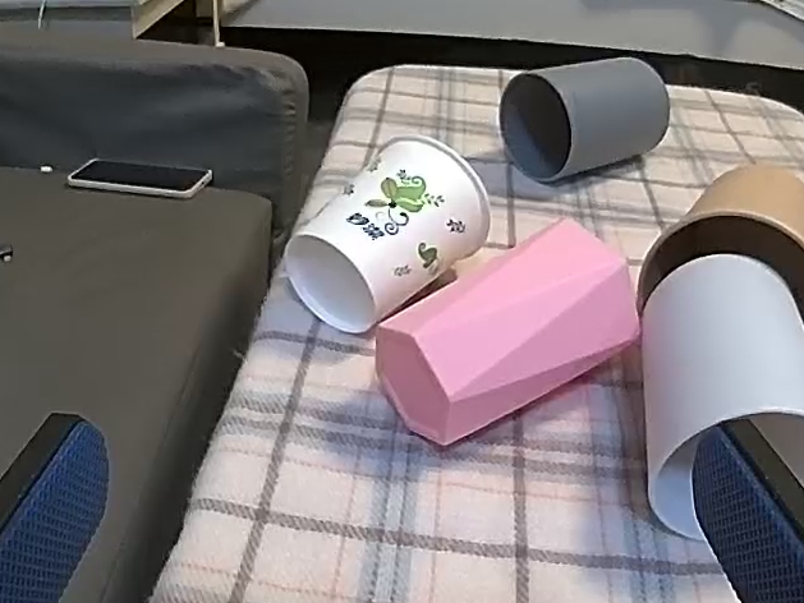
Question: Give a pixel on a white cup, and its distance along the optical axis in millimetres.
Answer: (734, 372), 241 millimetres

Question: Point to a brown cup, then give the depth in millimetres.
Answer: (745, 231), 305 millimetres

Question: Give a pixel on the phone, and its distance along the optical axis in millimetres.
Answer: (137, 173), 890 millimetres

